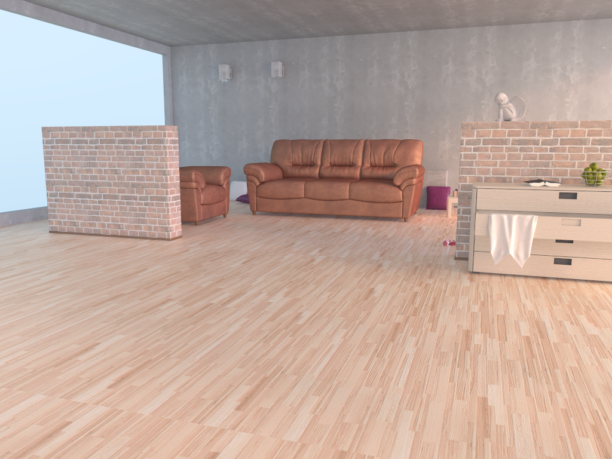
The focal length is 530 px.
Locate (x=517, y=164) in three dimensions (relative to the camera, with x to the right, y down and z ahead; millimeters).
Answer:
(1560, -477, 3903)

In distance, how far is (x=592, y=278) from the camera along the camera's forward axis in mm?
3442

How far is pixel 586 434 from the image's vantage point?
1.64 meters

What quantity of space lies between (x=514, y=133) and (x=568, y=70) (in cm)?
384

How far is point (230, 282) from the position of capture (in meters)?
3.45

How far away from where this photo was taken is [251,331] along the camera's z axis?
2.53m

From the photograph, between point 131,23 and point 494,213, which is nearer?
point 494,213

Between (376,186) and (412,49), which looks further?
(412,49)

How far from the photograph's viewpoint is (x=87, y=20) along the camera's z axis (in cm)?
682

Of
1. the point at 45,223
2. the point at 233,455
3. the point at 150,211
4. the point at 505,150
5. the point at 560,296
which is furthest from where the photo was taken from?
the point at 45,223

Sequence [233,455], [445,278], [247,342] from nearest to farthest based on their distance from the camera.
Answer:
[233,455] → [247,342] → [445,278]

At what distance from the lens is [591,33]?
678 centimetres

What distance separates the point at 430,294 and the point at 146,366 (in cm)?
174

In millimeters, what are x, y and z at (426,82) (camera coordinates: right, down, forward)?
(1703, -2084, 7497)

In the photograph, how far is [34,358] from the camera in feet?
7.25

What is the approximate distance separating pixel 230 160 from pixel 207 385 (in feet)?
22.7

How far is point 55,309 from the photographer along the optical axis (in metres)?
2.87

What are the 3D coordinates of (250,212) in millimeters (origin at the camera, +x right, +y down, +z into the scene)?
(-741, -226, 7031)

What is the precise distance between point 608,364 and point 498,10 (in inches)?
209

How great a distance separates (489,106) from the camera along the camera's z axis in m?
7.29

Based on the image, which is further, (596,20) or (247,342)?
(596,20)

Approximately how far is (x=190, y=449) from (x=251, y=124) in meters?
7.27

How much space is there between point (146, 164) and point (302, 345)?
10.3ft
